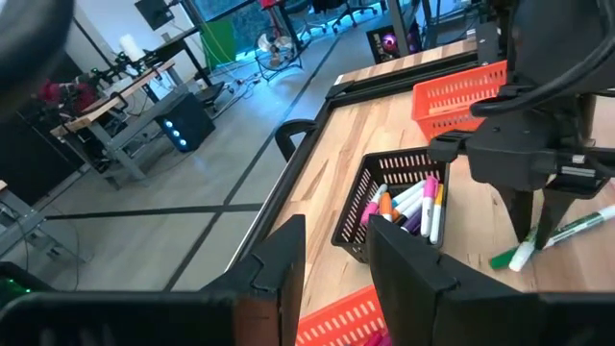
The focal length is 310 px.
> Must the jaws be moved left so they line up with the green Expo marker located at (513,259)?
no
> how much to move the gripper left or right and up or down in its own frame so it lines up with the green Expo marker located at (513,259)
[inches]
7.1 inches to the right, then 4.6 inches down
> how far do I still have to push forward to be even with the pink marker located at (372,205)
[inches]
10.1 inches
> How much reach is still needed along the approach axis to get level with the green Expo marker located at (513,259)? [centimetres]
15.0 centimetres
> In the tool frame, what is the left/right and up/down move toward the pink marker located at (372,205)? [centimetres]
6.7 centimetres to the right, then 11.1 centimetres down
